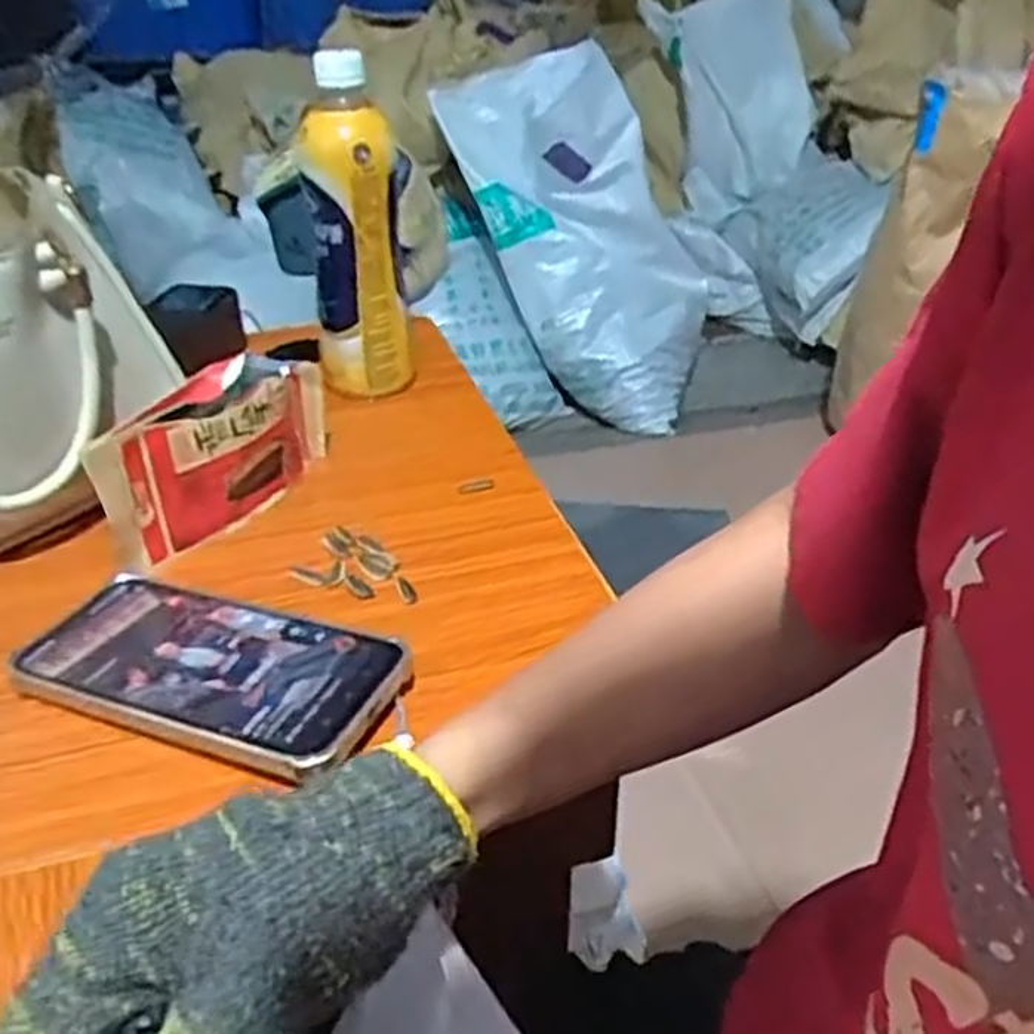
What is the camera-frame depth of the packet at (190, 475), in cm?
54.6
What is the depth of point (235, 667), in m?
0.432
